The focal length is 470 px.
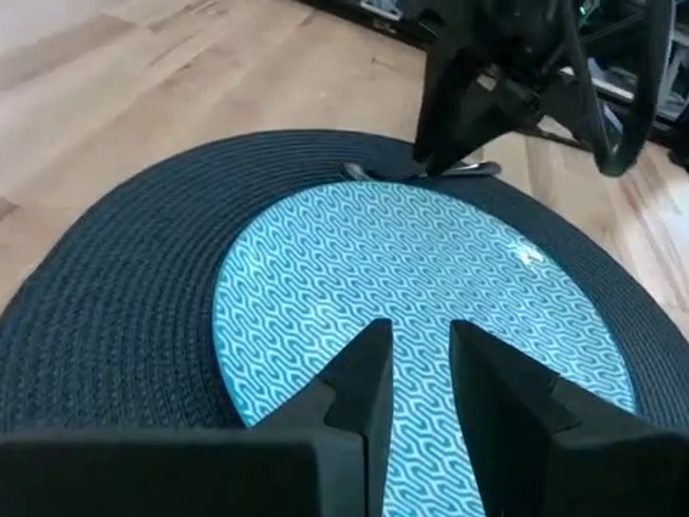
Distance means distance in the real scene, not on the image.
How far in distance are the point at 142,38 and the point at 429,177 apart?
0.897ft

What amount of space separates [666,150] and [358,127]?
1.452 ft

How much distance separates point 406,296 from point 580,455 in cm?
19.7

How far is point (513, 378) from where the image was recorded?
0.242 feet

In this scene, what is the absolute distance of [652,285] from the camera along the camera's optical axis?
0.34 m

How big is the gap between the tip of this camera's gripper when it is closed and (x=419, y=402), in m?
0.11

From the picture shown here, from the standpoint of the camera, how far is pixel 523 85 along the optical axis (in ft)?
0.92

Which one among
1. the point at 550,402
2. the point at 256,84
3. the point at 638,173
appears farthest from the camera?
the point at 638,173

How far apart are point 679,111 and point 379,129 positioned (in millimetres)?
446

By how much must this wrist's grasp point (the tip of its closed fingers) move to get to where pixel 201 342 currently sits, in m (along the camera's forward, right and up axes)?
(0.116, -0.086, -0.019)

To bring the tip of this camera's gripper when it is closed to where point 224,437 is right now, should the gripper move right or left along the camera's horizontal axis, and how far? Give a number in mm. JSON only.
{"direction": "left", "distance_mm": 29}

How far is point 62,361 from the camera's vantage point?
0.20 metres

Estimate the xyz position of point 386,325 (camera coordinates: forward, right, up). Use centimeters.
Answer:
(10.0, 0.9, -1.4)

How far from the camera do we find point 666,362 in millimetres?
283

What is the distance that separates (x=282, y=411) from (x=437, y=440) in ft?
0.49

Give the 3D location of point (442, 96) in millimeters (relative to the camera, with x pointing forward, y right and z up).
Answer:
(317, 68, 112)

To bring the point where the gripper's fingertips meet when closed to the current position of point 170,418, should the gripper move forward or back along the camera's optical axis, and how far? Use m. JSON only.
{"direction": "forward", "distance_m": 0.092}

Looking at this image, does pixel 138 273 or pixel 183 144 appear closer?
pixel 138 273

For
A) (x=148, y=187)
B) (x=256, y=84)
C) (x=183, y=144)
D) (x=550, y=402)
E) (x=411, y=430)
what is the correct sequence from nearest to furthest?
(x=550, y=402) < (x=411, y=430) < (x=148, y=187) < (x=183, y=144) < (x=256, y=84)

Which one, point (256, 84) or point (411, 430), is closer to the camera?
point (411, 430)

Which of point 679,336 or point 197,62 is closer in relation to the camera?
point 679,336

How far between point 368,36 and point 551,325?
442mm

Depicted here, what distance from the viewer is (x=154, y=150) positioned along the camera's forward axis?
310 mm

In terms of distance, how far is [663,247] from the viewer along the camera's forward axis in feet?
1.28

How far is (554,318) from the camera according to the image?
261mm

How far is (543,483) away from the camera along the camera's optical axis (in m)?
0.06

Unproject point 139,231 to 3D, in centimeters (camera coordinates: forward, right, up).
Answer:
(26.0, -10.9, 1.4)
